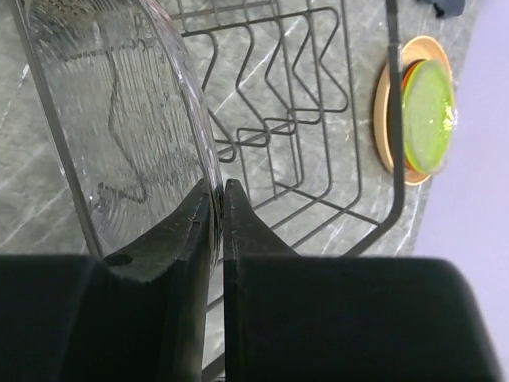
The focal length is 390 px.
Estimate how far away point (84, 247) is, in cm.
27.7
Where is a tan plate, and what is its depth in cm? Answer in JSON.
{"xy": [423, 47], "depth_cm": 52.4}
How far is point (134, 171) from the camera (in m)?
0.189
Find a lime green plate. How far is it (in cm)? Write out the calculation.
Position in the image: (428, 94)
Endpoints: (428, 60), (428, 172)
Size in pixels = 172 - 60 = 112 px
True size ~ 15.1 cm
Distance = focal length * true size / size in pixels = 390 * 15.1 / 112 = 52.6 cm
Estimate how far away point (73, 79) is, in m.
0.197
